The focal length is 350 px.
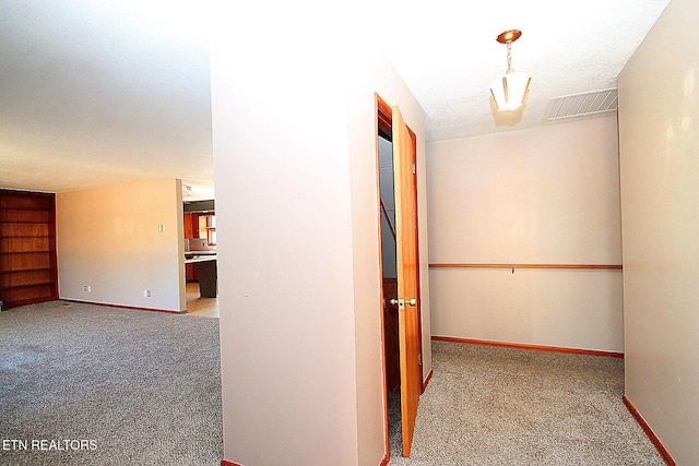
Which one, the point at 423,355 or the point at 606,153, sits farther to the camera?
the point at 606,153

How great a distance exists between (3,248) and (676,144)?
962 cm

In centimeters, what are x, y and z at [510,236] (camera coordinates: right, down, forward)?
(175, 4, 379)

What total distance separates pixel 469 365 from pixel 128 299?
6.15 meters

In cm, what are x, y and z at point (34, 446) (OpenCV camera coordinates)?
(-198, 135, 219)

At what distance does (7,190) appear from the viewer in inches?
263

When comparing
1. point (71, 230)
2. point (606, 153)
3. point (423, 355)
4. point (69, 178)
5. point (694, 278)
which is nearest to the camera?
point (694, 278)

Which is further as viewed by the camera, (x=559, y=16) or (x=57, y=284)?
(x=57, y=284)

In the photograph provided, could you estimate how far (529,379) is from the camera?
2.95 m

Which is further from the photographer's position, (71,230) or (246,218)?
(71,230)

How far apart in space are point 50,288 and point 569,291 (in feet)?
31.4

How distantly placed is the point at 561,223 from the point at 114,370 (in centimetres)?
472

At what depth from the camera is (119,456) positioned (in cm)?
206

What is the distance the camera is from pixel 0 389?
308 centimetres

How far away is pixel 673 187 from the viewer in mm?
1755

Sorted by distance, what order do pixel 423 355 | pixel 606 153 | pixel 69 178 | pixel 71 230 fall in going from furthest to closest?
pixel 71 230 → pixel 69 178 → pixel 606 153 → pixel 423 355

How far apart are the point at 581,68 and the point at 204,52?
2477 mm

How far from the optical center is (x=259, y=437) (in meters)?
1.81

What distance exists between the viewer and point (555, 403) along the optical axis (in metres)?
2.53

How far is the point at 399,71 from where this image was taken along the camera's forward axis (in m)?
2.37

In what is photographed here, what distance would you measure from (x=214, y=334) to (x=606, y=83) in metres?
4.96

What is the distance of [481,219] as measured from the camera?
12.8 feet

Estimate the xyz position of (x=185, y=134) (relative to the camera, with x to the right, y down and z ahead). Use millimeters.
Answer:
(-1721, -1029, 3650)
